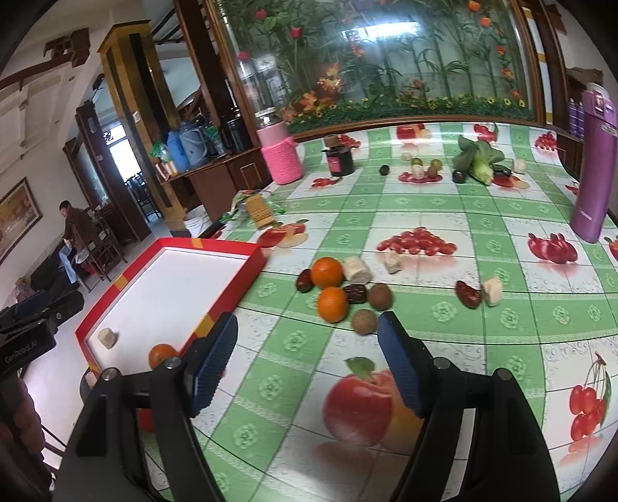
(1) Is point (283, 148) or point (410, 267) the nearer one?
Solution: Point (410, 267) is nearer the lens.
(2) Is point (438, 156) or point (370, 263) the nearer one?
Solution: Point (370, 263) is nearer the lens.
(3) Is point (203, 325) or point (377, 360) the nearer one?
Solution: Point (377, 360) is nearer the lens.
